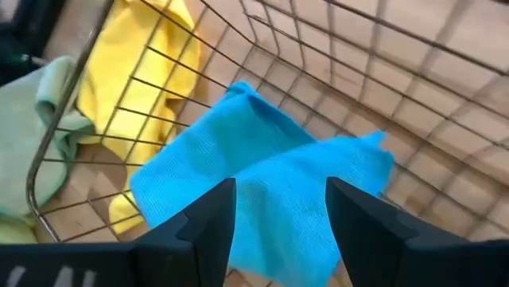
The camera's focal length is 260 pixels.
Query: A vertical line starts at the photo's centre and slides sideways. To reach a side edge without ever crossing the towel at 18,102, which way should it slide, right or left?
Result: right
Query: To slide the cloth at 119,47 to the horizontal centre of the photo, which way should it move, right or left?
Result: right
